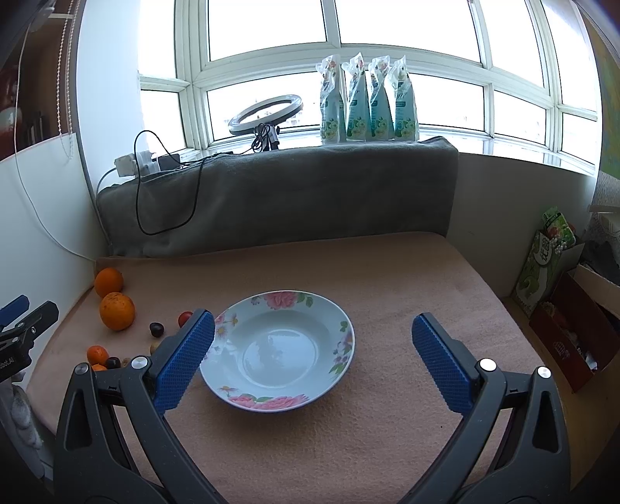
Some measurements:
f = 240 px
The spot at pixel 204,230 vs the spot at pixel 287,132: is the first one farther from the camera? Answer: No.
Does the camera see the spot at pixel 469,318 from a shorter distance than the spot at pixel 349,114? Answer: Yes.
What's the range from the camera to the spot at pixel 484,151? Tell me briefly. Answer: In this image, the depth of the spot at pixel 484,151 is roughly 105.5 centimetres.
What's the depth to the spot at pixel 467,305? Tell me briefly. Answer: In this image, the depth of the spot at pixel 467,305 is roughly 28.6 centimetres.
